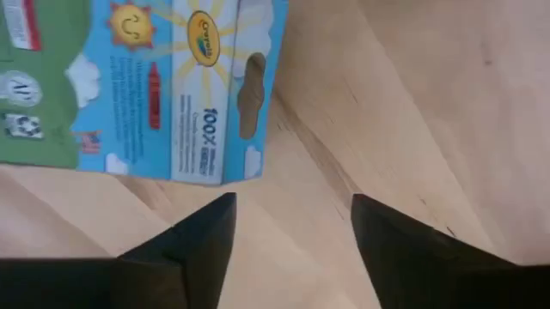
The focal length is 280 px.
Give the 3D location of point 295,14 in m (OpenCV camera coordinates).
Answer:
(0.009, -0.057, 0.111)

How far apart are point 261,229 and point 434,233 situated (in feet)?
0.323

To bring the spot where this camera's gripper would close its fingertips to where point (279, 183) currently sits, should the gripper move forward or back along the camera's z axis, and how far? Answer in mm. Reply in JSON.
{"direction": "forward", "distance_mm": 34}

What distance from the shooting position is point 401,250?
0.236 ft

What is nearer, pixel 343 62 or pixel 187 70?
pixel 187 70

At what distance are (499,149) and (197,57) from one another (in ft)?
0.486

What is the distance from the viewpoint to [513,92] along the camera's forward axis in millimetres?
125

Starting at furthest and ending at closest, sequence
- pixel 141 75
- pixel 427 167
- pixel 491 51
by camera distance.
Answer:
pixel 427 167 → pixel 491 51 → pixel 141 75

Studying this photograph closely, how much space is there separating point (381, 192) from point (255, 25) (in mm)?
104

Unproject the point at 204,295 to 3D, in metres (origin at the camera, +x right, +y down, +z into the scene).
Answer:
(-0.018, 0.036, 0.072)

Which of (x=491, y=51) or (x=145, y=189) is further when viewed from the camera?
(x=145, y=189)

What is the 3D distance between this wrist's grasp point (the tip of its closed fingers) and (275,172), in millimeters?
34

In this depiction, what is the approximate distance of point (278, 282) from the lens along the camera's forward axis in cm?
17.2

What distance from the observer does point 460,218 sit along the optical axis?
0.154m

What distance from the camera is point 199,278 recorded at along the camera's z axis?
6.8 centimetres

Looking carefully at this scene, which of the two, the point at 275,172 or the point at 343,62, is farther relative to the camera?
the point at 275,172

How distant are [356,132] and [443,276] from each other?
8.3cm

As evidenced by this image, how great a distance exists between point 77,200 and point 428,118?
0.181 meters

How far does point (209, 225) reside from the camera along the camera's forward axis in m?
0.077

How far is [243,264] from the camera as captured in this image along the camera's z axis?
0.165 m

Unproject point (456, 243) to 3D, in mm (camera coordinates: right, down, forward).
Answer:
(44, 21, 67)

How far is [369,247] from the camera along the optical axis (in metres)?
0.089

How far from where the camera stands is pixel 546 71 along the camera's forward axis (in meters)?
0.122

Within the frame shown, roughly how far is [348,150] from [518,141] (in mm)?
84

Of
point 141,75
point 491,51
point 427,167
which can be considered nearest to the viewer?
point 141,75

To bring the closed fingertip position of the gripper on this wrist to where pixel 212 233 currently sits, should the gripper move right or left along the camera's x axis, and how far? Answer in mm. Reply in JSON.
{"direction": "left", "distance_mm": 27}

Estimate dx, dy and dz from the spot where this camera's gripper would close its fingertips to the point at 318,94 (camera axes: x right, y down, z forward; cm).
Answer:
(1.0, -4.6, 1.5)
